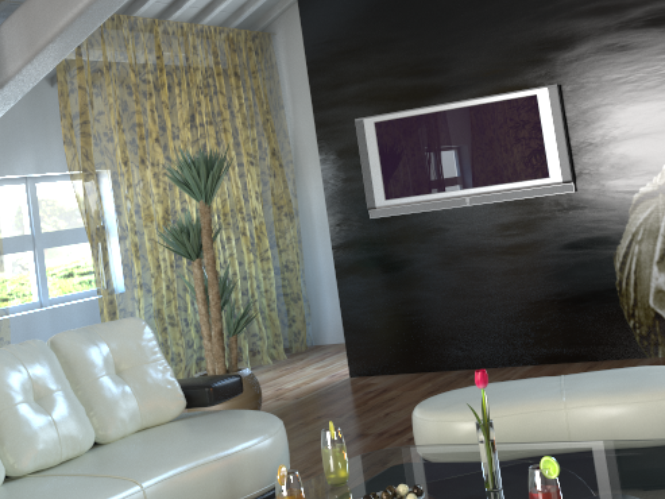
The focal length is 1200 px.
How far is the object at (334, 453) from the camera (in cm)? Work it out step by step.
Edge pixels: (330, 421), (338, 485)
Physical span ≈ 19.3 cm
Span in the image = √((338 − 330)² + (485 − 421)²) = 64 px
Distance = focal length × physical span ÷ span in the image = 1200 × 19.3 ÷ 64 = 361.9 cm
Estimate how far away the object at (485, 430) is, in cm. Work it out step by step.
Edge pixels: (476, 370), (492, 492)
Physical span ≈ 33.5 cm
Span in the image = √((492 − 476)² + (492 − 370)²) = 123 px
Distance = focal length × physical span ÷ span in the image = 1200 × 33.5 ÷ 123 = 326.8 cm
